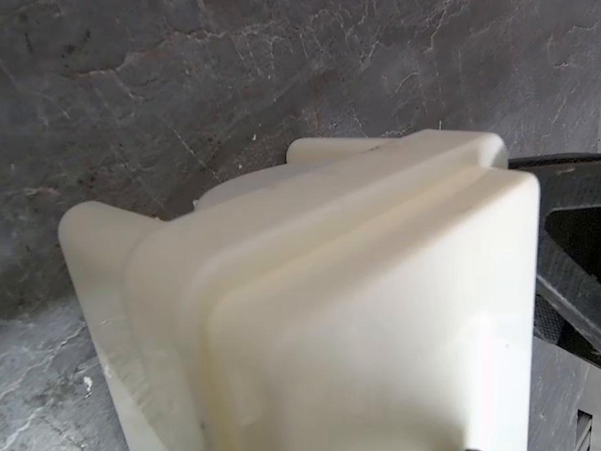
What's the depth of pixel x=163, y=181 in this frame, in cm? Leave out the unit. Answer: 12.4
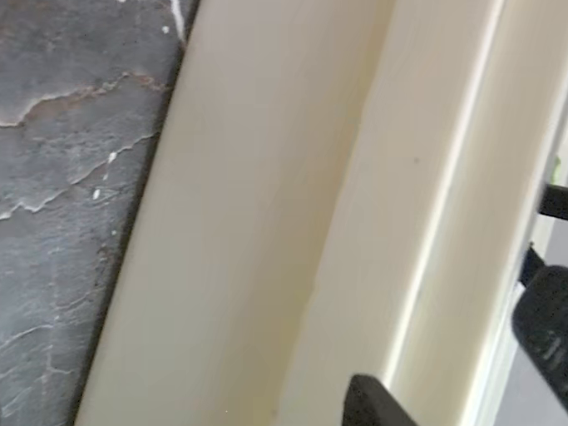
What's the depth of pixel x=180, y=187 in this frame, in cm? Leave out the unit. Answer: 14.8
